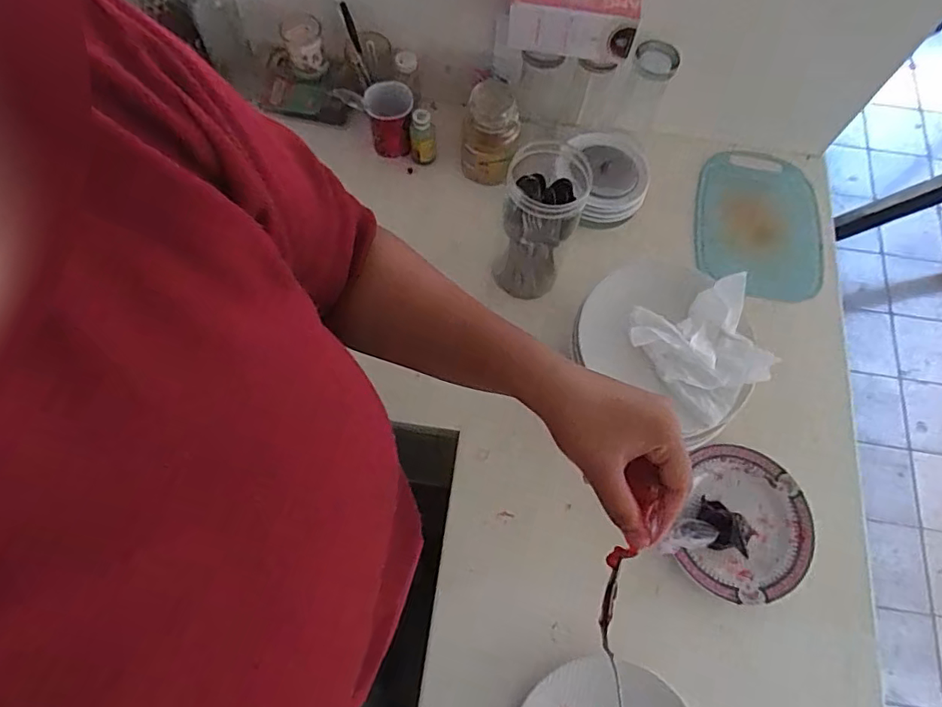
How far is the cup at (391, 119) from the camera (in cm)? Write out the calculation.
Edges: (388, 80), (388, 158)
Physical span ≈ 11.0 cm
Span in the image = 158 - 80 = 78 px
Focal length ≈ 560 px
Distance from the camera = focal length · physical span / span in the image = 560 · 11.0 / 78 = 79.0 cm
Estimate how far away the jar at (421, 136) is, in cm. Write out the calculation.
Edges: (421, 108), (425, 165)
Physical span ≈ 8.0 cm
Span in the image = √((425 - 421)² + (165 - 108)²) = 57 px
Distance from the camera = focal length · physical span / span in the image = 560 · 8.0 / 57 = 78.6 cm
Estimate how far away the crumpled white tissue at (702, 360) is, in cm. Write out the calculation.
Edges: (745, 272), (708, 429)
Physical span ≈ 17.8 cm
Span in the image = √((745 - 708)² + (429 - 272)²) = 161 px
Distance from the camera = focal length · physical span / span in the image = 560 · 17.8 / 161 = 61.9 cm
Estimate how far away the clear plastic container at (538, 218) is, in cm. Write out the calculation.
Edges: (561, 142), (512, 296)
Physical span ≈ 19.4 cm
Span in the image = √((561 - 512)² + (296 - 142)²) = 162 px
Distance from the camera = focal length · physical span / span in the image = 560 · 19.4 / 162 = 67.1 cm
